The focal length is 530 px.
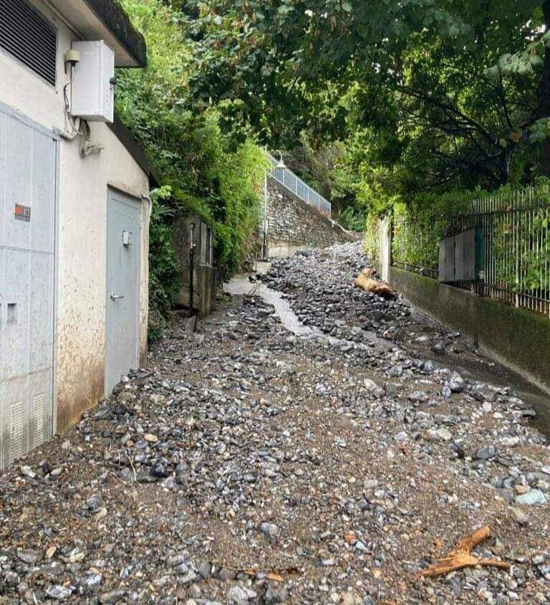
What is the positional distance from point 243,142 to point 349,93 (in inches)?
120

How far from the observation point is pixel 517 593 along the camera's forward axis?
2.73 m

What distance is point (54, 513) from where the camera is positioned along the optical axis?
3.18 meters

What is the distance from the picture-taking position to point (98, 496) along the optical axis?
3.37 meters

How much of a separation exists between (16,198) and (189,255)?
520 centimetres

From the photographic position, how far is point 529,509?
361 centimetres

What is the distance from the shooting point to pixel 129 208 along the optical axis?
18.9 ft

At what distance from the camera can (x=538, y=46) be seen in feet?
18.1

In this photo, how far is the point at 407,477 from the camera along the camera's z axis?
3875 mm

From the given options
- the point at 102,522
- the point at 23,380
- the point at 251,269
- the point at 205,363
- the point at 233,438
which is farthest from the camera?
the point at 251,269

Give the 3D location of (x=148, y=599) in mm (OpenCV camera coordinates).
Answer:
(-608, 1427, 2529)

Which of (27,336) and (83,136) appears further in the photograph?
(83,136)

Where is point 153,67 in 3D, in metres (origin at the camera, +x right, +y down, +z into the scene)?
(-2.42, -4.69, 10.49)

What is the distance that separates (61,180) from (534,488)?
4304 millimetres

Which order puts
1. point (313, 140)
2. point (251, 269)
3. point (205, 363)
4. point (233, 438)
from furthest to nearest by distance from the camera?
1. point (251, 269)
2. point (313, 140)
3. point (205, 363)
4. point (233, 438)

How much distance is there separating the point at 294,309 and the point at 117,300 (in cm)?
664

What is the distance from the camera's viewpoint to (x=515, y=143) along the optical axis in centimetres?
948

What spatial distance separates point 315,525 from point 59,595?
1.48 meters

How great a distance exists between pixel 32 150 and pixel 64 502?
7.96ft

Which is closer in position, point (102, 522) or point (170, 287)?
point (102, 522)

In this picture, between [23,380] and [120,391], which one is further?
[120,391]

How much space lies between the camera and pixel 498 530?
3.30 metres

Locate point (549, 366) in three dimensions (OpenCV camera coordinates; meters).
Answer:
(3.28, 0.77, 6.29)
